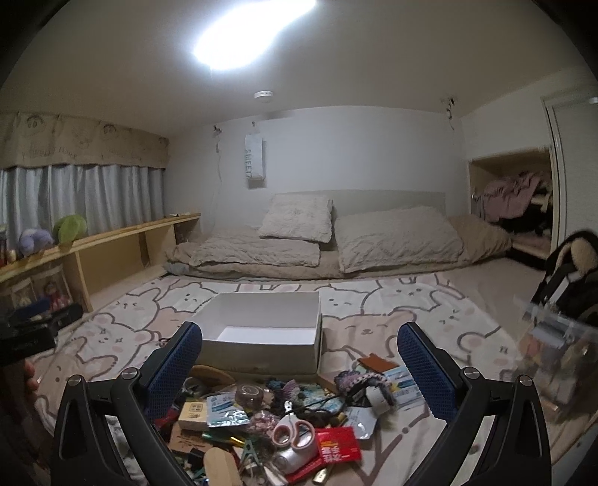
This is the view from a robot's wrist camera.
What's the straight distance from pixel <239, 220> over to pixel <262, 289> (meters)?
About 0.718 meters.
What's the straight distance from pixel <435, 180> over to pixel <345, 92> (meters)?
About 0.811 meters.
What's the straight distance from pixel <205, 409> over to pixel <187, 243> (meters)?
About 1.098 meters.
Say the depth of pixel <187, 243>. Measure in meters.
About 1.226 meters.
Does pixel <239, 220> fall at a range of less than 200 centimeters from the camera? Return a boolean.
True
